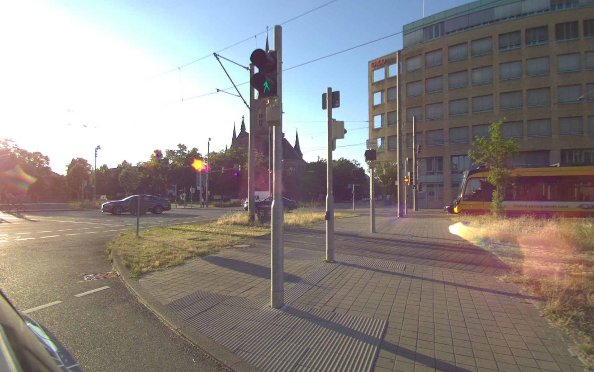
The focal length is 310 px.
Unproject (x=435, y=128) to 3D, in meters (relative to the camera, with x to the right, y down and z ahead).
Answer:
(19.09, -7.32, 41.14)

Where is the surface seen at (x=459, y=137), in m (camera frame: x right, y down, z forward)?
(21.41, -5.92, 39.52)

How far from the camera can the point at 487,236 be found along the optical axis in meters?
9.24

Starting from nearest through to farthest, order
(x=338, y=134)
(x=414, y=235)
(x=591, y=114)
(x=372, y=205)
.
(x=338, y=134)
(x=414, y=235)
(x=591, y=114)
(x=372, y=205)

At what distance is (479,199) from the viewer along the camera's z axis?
67.3ft

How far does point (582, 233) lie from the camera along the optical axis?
30.8ft

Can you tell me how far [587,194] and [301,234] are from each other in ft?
67.9

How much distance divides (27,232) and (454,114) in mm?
43099

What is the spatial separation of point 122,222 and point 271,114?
16.3 m

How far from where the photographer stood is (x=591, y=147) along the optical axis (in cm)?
3405

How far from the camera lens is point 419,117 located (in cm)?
4264

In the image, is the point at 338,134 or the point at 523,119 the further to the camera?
the point at 523,119

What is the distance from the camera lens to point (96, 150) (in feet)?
222

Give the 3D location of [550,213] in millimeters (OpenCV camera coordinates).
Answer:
(16171, 1752, 19333)

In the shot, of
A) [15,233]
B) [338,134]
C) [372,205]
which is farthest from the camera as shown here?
[372,205]

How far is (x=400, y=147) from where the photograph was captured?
2089 centimetres

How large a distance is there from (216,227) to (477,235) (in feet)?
32.4

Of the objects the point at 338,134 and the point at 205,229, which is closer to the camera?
the point at 338,134

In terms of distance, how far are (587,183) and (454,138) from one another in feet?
68.4

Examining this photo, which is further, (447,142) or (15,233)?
(447,142)

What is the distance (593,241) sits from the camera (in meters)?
7.81

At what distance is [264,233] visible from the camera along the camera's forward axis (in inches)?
431

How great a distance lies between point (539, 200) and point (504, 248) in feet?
49.7
